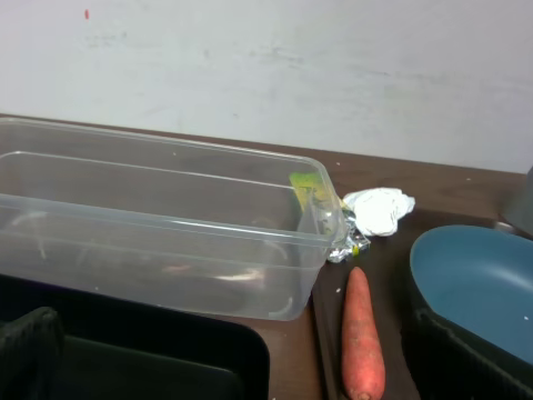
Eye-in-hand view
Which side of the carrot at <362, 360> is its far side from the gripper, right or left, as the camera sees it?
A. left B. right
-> B. right
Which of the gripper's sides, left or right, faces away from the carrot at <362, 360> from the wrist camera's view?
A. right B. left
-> B. left
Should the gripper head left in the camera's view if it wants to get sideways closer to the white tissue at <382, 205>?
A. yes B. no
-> B. no
